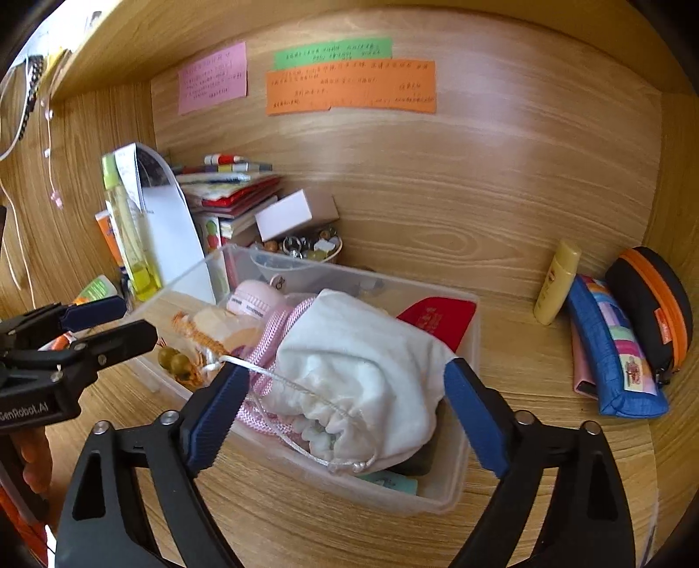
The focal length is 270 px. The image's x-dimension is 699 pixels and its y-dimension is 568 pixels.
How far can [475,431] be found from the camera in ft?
0.24

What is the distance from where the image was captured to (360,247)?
35.0 centimetres

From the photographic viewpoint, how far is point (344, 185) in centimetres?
31.4

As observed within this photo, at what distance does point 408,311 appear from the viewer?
201 millimetres

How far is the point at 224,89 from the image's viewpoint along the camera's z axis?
10.79 inches

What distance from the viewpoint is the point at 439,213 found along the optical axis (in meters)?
0.29

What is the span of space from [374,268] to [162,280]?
1.030ft

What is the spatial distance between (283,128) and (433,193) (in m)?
0.20

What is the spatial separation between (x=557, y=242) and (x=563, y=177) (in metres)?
0.08

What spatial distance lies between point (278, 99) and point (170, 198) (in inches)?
7.06

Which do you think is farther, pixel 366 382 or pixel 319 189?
pixel 319 189

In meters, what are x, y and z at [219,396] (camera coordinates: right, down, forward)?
(-0.042, 0.035, 0.078)

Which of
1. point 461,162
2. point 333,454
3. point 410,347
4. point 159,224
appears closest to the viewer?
point 333,454

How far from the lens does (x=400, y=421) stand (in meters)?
0.11

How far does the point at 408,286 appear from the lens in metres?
0.21

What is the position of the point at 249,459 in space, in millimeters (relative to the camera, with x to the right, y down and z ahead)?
(-70, 123, 162)

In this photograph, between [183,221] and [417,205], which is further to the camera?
[417,205]

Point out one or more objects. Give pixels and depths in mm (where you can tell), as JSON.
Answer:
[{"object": "blue pencil case", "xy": [611, 345]}, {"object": "clear plastic box", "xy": [371, 493]}, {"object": "black-orange case", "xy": [655, 301]}, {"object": "white drawstring pouch", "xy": [358, 371], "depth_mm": 123}, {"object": "red pouch", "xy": [437, 316], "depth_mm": 184}, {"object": "yellow bottle", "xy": [557, 282], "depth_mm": 231}]
